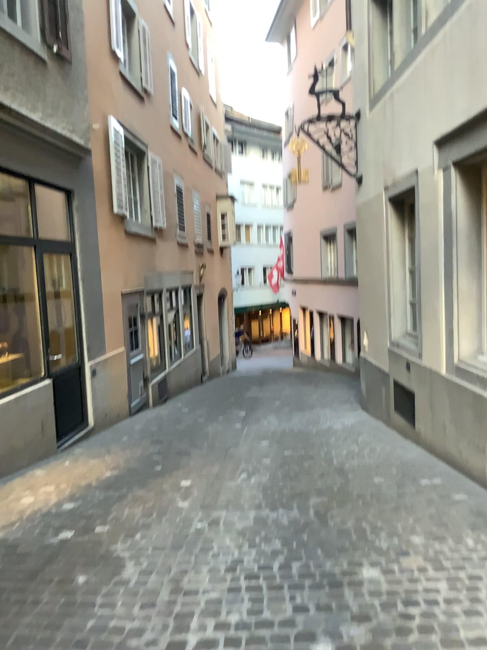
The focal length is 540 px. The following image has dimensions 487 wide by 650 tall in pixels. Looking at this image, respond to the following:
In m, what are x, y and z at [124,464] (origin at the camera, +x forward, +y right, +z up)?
(4.82, -1.06, -1.31)

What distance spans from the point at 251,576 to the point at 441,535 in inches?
47.5

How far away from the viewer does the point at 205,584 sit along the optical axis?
2805mm

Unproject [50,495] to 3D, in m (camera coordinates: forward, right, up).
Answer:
(4.22, -1.50, -1.39)

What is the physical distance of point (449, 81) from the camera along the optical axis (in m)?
4.39

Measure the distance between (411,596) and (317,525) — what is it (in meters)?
0.95

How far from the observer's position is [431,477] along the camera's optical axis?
408 cm

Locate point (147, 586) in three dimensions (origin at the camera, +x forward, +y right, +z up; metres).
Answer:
(2.82, -0.50, -1.41)

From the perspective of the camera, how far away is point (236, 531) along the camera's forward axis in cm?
346

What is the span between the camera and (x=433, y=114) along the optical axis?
4.68m

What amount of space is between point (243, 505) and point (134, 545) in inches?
34.8

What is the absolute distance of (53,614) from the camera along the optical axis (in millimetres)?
2619

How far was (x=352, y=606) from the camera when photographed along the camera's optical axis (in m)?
2.51

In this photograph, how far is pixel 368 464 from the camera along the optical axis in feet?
14.8

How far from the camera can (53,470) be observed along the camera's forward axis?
4707 mm
